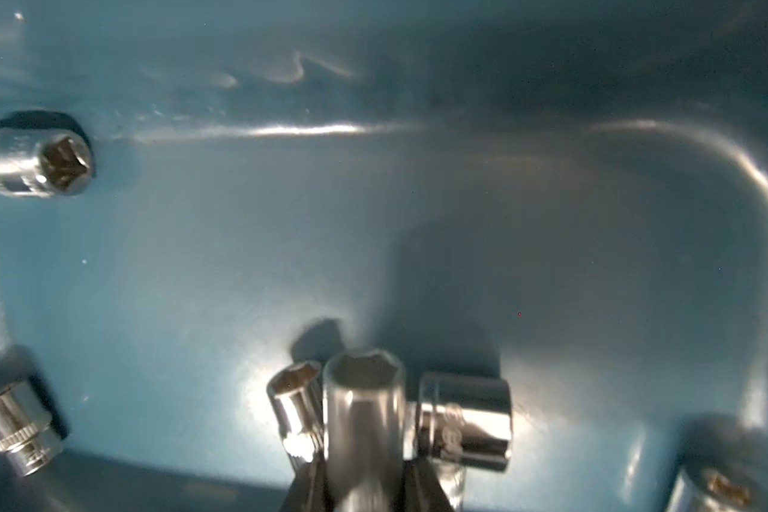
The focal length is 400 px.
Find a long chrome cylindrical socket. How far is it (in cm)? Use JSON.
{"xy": [365, 403], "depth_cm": 7.5}
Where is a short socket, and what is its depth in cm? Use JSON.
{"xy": [12, 415], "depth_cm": 12.9}
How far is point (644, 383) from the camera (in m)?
0.100
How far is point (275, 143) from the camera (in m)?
0.100
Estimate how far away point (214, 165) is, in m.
0.105
